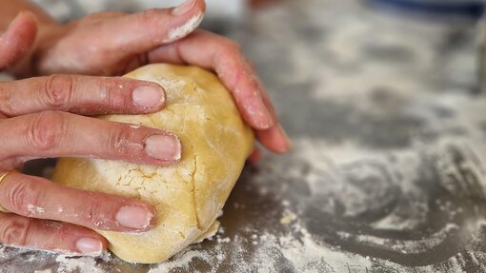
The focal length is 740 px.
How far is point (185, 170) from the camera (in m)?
0.371
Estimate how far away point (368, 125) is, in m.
0.540
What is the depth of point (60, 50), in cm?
43.5
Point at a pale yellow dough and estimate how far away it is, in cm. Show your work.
Location: (182, 180)
Edge pixels: (121, 258), (218, 81)
Span in the image = sqrt((218 - 121)^2 + (258 - 81)^2) = 202 px
Actual span ≈ 10.3 cm
Depth = focal length * actual span / span in the image = 740 * 10.3 / 202 = 37.7 cm
